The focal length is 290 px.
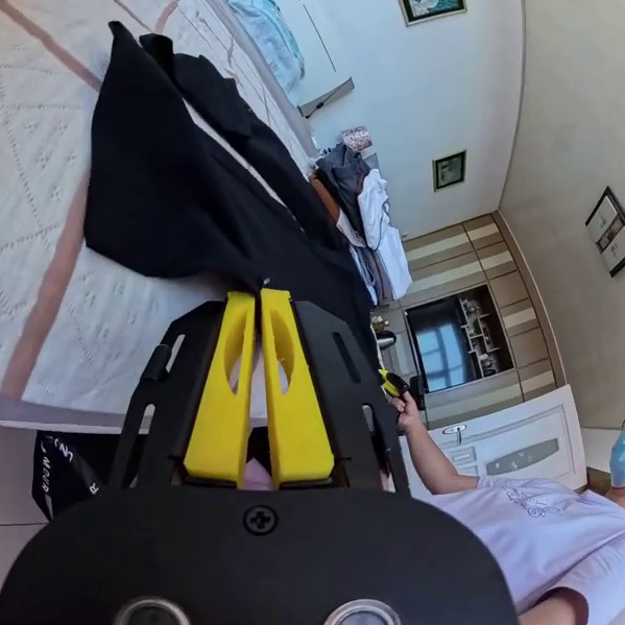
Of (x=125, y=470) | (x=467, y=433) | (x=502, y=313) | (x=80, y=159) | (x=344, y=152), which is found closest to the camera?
(x=125, y=470)

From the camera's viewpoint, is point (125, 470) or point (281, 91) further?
point (281, 91)

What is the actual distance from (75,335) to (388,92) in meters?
2.856

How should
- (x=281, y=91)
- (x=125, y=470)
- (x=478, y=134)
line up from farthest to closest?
(x=478, y=134) → (x=281, y=91) → (x=125, y=470)

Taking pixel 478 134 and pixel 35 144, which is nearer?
pixel 35 144

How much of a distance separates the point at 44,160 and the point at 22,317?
7.2cm

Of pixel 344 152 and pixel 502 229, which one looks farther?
pixel 502 229

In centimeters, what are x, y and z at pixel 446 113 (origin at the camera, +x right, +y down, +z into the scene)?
(141.6, -187.9, 236.7)

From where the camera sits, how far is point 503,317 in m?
3.843

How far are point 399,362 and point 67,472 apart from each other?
4.302m

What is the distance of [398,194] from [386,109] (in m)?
1.252

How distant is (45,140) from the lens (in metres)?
0.079

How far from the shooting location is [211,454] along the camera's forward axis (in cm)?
6.3

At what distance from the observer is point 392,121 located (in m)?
2.396

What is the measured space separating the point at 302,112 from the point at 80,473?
2351 millimetres

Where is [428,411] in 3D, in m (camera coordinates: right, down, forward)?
(1.636, 1.349, 3.855)

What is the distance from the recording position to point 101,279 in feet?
0.382

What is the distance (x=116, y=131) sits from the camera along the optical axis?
4.55 inches

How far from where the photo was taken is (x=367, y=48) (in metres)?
1.686

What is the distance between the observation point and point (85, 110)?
0.329 feet

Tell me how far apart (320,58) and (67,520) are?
2.522 m

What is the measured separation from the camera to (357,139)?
2.341m

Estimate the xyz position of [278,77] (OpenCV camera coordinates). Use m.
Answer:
(-0.131, -1.367, 1.377)
